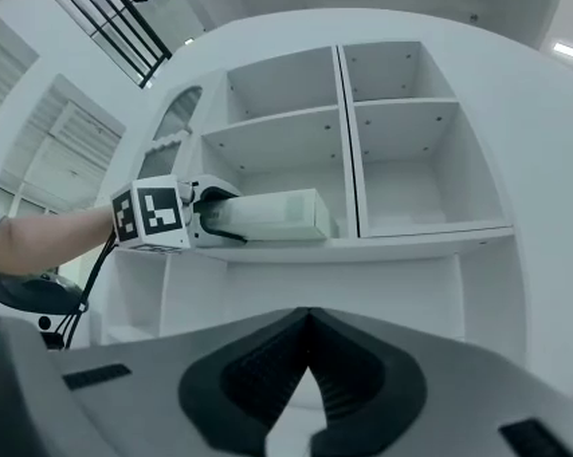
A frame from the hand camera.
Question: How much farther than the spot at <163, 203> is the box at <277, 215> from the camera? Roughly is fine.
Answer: 82 millimeters

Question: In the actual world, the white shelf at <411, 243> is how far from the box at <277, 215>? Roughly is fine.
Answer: 218 millimeters

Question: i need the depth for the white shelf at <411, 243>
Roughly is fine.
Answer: 291 millimeters

